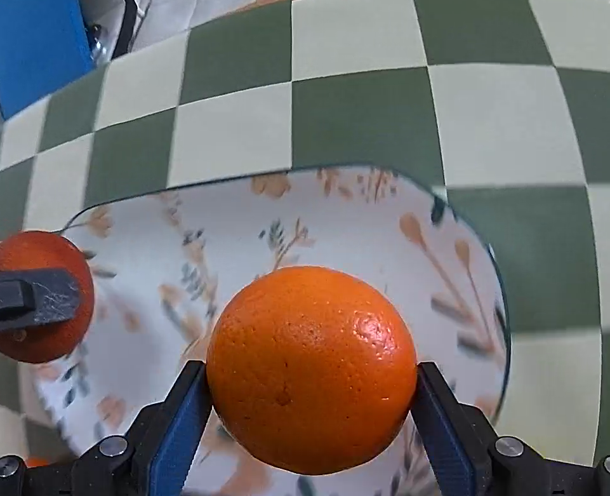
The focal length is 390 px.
### Tell me: the spot at pixel 159,351 or the spot at pixel 526,387, which is nearer the camera?
the spot at pixel 526,387

### In three-dimensional space, how far apart are the spot at pixel 179,285 and the spot at pixel 364,322? Roughly is fine.
~13 cm

### Which object, the spot at pixel 364,322 or the spot at pixel 515,178, has more distance to the camera?
the spot at pixel 515,178

### Which one's nearer, the spot at pixel 179,285 or the spot at pixel 251,487?
the spot at pixel 251,487

### Checking: how far is the spot at pixel 539,109 from my camera right now? Roughly is fine.
~17 cm

### how far the spot at pixel 515,178 from the spot at pixel 251,487
Roughly is fine.
~20 cm

